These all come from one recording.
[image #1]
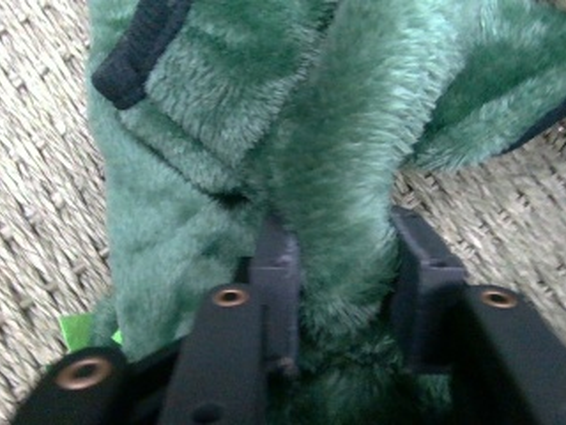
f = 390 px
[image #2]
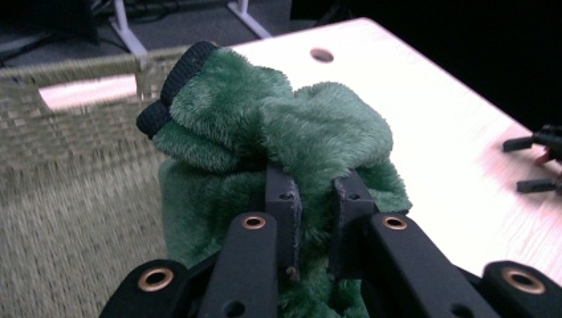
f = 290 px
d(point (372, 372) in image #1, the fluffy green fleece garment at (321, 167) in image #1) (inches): 2
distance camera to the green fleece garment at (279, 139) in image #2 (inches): 4
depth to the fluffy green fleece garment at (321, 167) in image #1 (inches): 3
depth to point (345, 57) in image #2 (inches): 23
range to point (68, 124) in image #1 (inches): 6
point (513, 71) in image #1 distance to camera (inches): 4
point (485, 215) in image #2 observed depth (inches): 16
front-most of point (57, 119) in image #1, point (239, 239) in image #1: point (239, 239) in image #1
